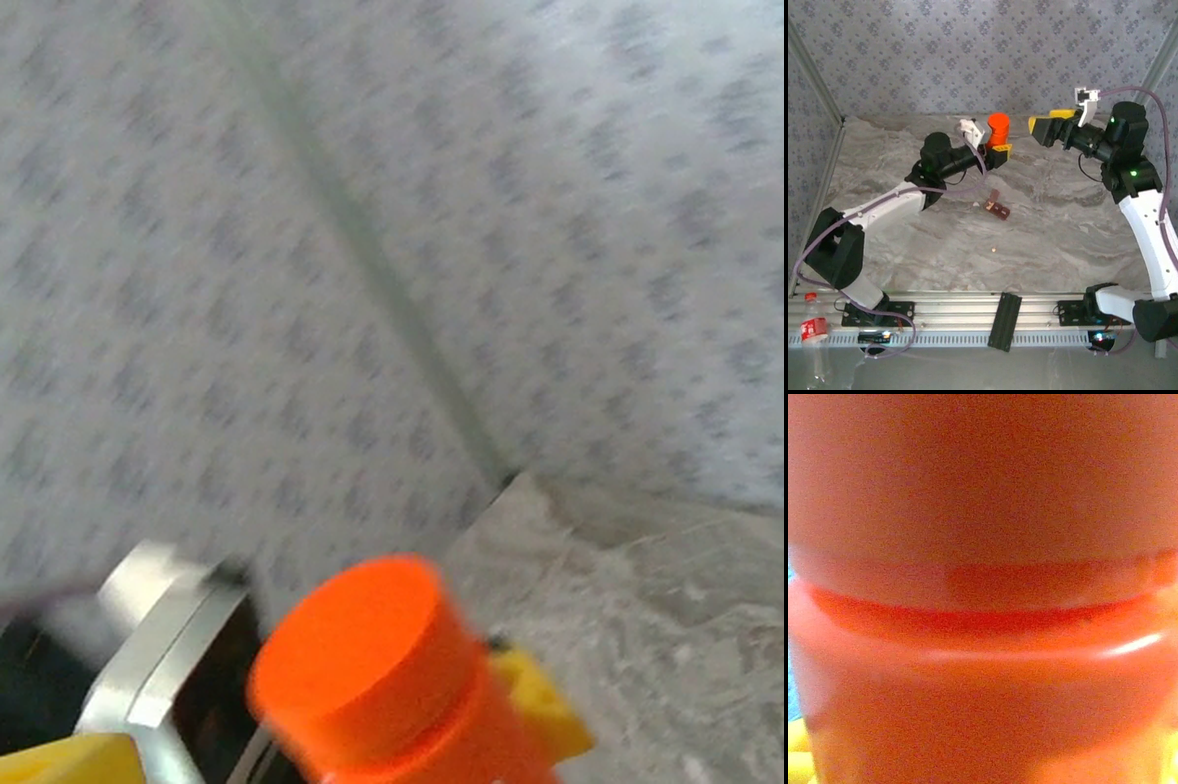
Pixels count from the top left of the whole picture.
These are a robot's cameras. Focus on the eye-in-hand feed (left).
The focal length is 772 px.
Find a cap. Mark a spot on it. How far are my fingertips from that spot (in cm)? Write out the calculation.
Where the fingertips would meet: at (503, 765), depth ≈ 9.3 cm
Cap: at (349, 635), depth ≈ 17.5 cm
Ahead = object depth − fingertip depth = 17.5 − 9.3 = 8.2 cm
Right of the fingertips ≈ -3.4 cm
Down from the fingertips ≈ 0.1 cm
Total distance = √(ahead² + right² + down²) = √(8.2² + (-3.4)² + 0.1²) = 8.9 cm
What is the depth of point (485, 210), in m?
0.726
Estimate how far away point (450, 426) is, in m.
1.002
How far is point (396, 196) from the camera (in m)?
0.802
